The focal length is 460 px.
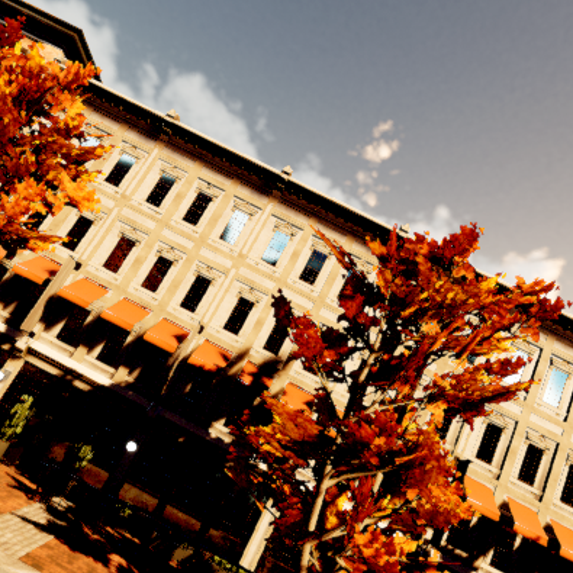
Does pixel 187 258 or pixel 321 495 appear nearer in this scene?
pixel 321 495

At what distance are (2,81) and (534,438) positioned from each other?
19.1 meters

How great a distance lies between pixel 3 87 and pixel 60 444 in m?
11.9

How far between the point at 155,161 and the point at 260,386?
9783mm

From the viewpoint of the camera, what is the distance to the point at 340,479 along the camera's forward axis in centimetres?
992

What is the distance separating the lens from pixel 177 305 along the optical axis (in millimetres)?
16759

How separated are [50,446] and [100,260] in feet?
22.7

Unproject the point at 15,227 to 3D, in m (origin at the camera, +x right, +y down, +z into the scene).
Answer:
(-6.45, -1.39, 10.95)

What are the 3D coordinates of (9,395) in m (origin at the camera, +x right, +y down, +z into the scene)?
(-9.30, 3.67, 15.17)

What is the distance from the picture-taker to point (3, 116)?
33.7ft

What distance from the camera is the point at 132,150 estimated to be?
18.4m

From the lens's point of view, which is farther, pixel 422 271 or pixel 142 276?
pixel 142 276

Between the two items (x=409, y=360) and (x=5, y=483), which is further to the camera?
(x=5, y=483)

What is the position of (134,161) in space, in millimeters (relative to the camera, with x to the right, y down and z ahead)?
(-5998, -4867, 18363)

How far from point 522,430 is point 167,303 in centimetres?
1347

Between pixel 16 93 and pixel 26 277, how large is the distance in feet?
26.3

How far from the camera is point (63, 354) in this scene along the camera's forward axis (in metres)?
15.8

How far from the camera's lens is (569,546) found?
14832mm

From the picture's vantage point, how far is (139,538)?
47.0 ft

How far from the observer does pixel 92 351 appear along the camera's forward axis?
1598 cm

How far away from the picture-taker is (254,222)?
59.4ft

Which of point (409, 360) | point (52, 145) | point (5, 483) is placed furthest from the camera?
point (5, 483)

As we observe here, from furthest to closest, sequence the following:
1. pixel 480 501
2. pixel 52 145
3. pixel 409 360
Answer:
pixel 480 501 → pixel 52 145 → pixel 409 360
